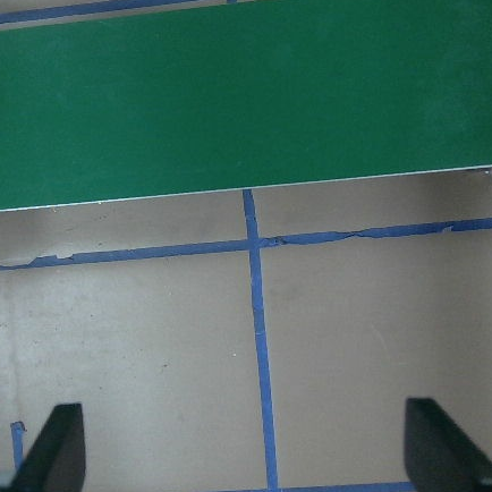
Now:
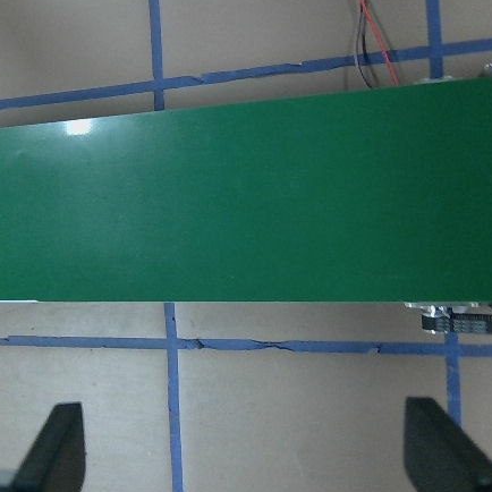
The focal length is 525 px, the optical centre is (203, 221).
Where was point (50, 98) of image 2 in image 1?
[113, 4]
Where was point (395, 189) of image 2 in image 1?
[489, 64]
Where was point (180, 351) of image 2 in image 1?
[262, 250]
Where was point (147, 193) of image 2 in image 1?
[255, 78]
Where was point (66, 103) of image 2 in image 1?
[131, 10]
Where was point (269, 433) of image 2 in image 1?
[353, 317]
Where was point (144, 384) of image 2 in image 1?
[226, 287]
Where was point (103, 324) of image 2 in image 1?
[180, 231]
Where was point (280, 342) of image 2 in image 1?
[361, 231]
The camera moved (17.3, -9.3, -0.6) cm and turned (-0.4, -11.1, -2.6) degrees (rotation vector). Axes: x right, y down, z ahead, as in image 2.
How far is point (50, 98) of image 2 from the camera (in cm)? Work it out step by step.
In image 1: (113, 4)
Lens distortion: small
Without the rotation = (113, 4) rotated by (0.4, 11.1, 2.6) degrees = (225, 1)
Shift in x = 225 - 50 = 175 px
Pixels from centre = 225 - 203 = 22 px
Depth = (focal length · move right - pixels from centre · move ahead) / shift = (525 · 17.3 - 22 · (-0.6)) / 175 = (9082.5 - (-13.2)) / 175 = 9095.7 / 175 = 52.0 cm
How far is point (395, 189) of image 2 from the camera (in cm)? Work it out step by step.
In image 1: (489, 64)
Lens distortion: small
Without the rotation = (489, 64) rotated by (0.4, 11.1, 2.6) degrees = (648, 55)
Shift in x = 648 - 395 = 253 px
Pixels from centre = 648 - 203 = 445 px
Depth = (focal length · move right - pixels from centre · move ahead) / shift = (525 · 17.3 - 445 · (-0.6)) / 253 = (9082.5 - (-267)) / 253 = 9349.5 / 253 = 37.0 cm
